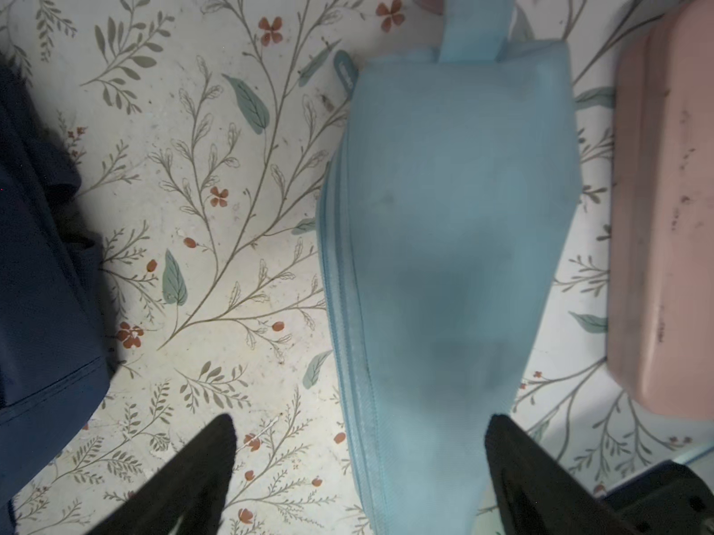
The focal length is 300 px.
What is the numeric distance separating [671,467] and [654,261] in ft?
0.44

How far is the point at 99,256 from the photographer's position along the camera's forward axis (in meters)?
0.20

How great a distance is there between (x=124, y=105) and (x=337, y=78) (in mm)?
125

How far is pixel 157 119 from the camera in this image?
0.569ft

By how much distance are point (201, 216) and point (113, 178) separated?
0.195 feet

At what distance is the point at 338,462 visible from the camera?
0.650 feet

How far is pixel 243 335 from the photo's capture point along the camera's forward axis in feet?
0.63

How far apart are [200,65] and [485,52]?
149 millimetres

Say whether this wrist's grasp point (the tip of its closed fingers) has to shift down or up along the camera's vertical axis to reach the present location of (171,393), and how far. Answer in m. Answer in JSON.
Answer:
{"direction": "down", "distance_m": 0.031}

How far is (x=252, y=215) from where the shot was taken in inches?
6.92

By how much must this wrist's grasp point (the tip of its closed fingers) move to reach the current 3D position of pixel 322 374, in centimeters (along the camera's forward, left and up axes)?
(9.3, 2.2, -1.3)

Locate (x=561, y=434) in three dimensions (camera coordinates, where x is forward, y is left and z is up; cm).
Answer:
(17.3, -11.8, -9.1)

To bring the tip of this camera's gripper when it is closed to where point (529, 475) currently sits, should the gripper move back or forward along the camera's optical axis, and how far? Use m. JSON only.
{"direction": "back", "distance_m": 0.021}

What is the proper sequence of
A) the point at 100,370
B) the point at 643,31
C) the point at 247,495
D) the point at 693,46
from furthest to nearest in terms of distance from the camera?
the point at 247,495
the point at 100,370
the point at 643,31
the point at 693,46

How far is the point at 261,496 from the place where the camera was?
8.37 inches

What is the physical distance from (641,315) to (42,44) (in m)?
0.34

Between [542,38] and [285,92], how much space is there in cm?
12.8

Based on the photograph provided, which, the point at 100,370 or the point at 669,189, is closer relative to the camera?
the point at 669,189

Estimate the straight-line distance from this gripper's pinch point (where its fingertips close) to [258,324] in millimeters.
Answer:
113

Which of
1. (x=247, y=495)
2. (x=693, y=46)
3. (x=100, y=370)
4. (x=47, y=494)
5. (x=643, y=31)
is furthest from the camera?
(x=47, y=494)

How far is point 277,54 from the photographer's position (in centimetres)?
15.7

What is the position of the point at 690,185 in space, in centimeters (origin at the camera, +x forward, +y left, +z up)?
(11.6, -13.3, 3.1)

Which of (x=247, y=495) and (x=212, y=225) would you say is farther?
(x=247, y=495)

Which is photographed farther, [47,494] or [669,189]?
[47,494]

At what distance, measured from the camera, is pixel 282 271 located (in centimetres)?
18.0

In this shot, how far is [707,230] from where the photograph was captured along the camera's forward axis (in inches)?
4.63

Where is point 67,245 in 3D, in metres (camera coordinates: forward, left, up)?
(0.184, 0.173, 0.013)
